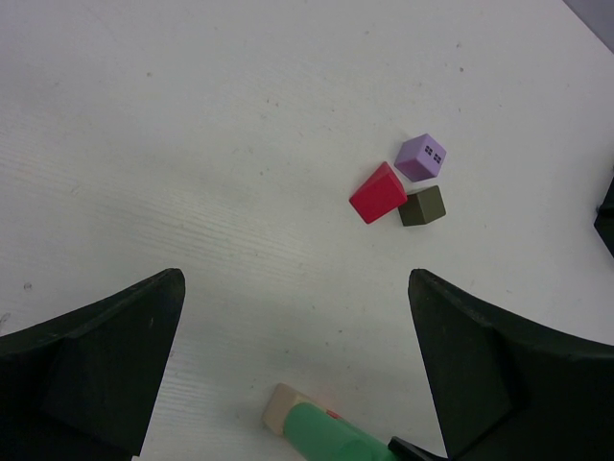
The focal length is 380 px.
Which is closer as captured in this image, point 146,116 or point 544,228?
point 146,116

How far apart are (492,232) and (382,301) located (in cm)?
17.2

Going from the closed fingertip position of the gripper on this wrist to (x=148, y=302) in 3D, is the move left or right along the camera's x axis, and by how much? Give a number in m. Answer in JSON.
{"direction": "left", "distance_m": 0.045}

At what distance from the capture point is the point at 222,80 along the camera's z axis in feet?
0.899

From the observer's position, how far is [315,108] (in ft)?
1.024

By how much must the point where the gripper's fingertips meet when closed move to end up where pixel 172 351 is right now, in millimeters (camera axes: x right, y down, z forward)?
(-85, 53, 96)

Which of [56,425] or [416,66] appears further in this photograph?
[416,66]

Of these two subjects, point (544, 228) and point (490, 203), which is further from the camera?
point (544, 228)

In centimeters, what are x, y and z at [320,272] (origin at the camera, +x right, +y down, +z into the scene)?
(0.6, 3.1, 30.4)

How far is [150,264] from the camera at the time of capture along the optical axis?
0.793 feet

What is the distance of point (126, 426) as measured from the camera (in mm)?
106

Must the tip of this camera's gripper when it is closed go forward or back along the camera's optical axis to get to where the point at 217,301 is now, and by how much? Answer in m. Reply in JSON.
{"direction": "forward", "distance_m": 0.113}

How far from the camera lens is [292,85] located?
0.994ft

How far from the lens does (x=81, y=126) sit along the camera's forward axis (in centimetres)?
22.7

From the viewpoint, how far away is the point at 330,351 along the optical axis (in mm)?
304

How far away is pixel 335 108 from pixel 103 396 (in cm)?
28.2

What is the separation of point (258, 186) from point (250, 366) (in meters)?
0.132

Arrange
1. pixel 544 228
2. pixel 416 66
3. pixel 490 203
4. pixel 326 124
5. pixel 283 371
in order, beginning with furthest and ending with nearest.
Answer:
pixel 544 228, pixel 490 203, pixel 416 66, pixel 326 124, pixel 283 371

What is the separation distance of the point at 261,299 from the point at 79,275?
0.119m

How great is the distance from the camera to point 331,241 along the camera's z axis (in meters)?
0.311

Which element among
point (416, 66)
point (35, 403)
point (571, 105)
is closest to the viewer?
point (35, 403)

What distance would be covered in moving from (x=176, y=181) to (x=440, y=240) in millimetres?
256

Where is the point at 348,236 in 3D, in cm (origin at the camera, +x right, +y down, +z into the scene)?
(3.0, 0.3, 32.0)

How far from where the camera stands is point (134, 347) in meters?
0.110

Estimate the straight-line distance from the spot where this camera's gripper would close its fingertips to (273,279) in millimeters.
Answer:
138

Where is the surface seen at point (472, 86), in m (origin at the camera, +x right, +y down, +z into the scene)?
(0.179, -0.164, 0.416)

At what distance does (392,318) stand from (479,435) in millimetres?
254
